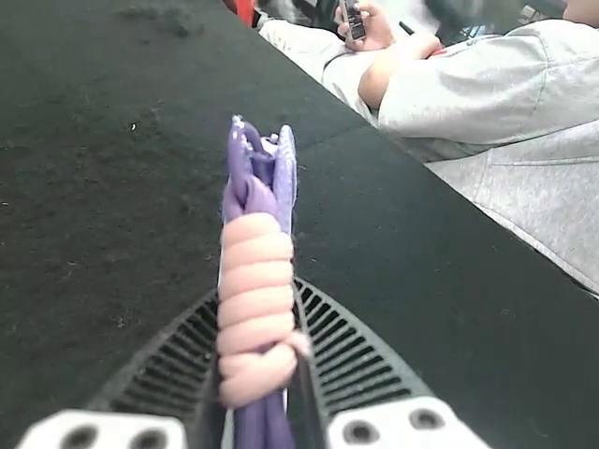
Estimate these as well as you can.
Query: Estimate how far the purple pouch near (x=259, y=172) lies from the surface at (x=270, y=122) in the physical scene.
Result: 306 mm
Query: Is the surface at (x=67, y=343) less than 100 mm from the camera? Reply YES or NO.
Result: NO
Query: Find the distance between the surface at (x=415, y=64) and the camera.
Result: 576 mm
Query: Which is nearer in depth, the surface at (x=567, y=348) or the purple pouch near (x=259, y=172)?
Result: The purple pouch near (x=259, y=172)
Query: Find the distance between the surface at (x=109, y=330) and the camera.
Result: 259 mm
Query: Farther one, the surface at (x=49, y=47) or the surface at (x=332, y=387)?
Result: The surface at (x=49, y=47)
